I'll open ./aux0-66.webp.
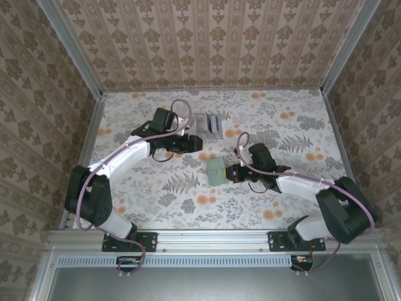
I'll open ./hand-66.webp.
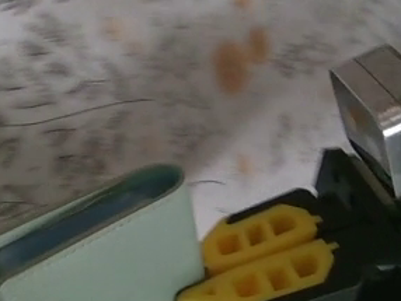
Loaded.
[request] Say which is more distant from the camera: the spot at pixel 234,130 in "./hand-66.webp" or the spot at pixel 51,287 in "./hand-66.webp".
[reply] spot at pixel 234,130 in "./hand-66.webp"
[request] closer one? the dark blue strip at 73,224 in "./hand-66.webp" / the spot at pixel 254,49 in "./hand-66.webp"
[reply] dark blue strip at 73,224 in "./hand-66.webp"
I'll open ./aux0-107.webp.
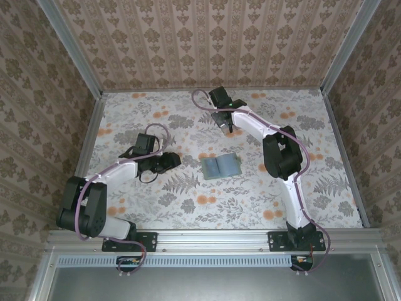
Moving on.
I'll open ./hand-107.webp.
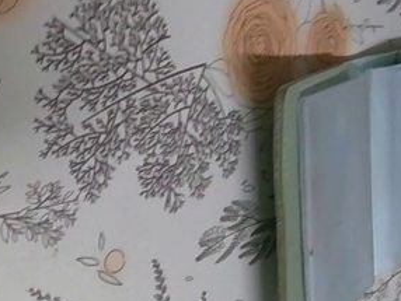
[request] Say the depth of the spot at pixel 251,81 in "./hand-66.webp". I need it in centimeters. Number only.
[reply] 39.7
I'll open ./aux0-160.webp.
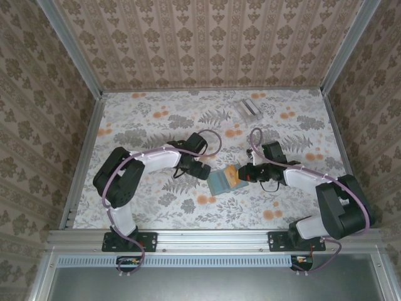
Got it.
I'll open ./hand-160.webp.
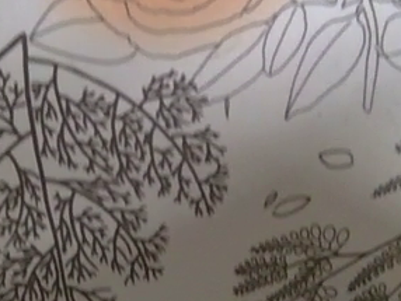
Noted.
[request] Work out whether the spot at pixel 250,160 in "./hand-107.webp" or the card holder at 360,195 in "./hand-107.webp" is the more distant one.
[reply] card holder at 360,195 in "./hand-107.webp"
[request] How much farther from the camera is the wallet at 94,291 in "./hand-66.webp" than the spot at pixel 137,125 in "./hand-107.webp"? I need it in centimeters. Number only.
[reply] 2.9
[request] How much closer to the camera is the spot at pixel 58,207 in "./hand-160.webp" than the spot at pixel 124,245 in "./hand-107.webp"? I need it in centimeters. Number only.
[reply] 7.6
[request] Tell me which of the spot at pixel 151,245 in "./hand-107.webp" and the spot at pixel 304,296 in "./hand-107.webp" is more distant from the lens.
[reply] spot at pixel 304,296 in "./hand-107.webp"
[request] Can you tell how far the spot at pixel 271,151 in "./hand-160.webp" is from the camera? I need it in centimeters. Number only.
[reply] 8.8
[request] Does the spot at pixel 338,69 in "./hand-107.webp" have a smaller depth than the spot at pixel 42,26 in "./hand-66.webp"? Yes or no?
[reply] yes
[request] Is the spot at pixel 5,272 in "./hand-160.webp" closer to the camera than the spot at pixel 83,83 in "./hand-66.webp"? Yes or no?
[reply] yes
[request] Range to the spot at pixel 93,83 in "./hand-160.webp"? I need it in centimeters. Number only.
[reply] 8.2
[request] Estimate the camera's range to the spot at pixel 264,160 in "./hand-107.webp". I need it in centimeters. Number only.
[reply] 20.5
